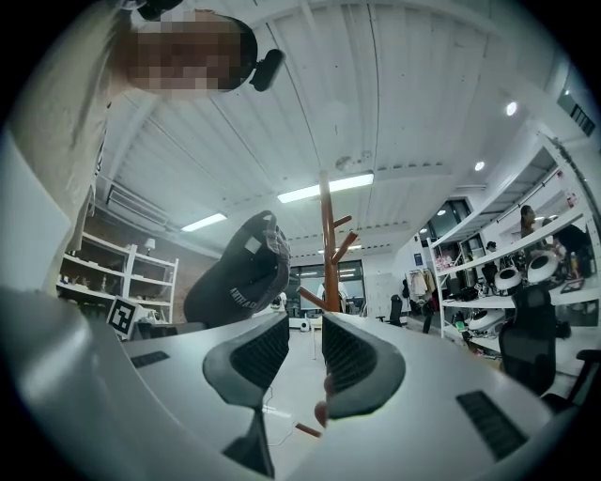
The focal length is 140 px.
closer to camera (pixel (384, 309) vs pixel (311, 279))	Pixel (384, 309).
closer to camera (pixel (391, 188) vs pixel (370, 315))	Pixel (391, 188).
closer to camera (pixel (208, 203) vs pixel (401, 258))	Pixel (208, 203).
